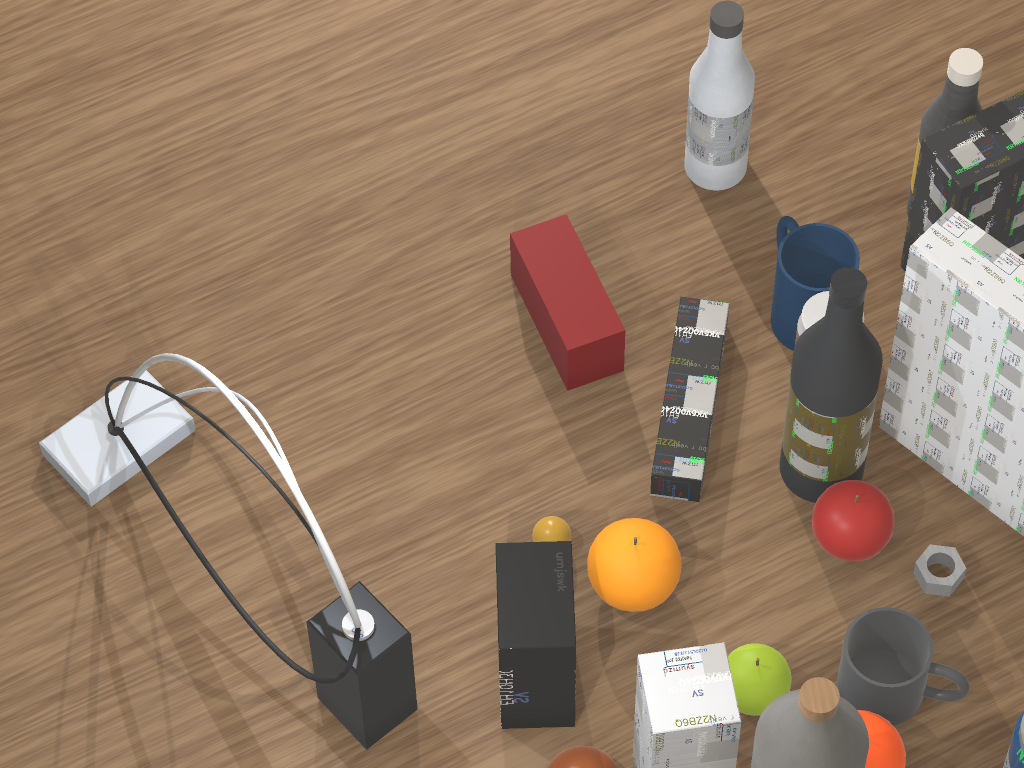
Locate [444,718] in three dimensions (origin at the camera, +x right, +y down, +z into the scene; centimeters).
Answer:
(-5.8, 28.8, 264.1)

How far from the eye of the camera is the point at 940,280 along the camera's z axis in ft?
8.336

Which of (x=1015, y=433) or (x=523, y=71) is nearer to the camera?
(x=1015, y=433)

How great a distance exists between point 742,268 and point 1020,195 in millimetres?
280

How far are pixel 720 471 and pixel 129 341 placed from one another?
1.840 ft

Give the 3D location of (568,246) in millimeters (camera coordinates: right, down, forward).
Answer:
(52, -126, 2812)

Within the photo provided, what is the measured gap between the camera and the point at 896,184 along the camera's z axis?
2.929 m

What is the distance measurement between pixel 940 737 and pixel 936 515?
21.7 centimetres

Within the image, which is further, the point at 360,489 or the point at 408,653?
the point at 360,489

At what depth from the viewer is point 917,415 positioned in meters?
2.721

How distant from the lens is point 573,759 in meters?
2.549

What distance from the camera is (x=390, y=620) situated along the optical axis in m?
2.525

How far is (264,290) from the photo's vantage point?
113.16 inches

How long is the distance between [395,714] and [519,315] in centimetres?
43.4

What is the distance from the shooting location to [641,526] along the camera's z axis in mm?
2656

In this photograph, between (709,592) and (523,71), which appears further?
(523,71)

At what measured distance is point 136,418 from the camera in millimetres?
2746
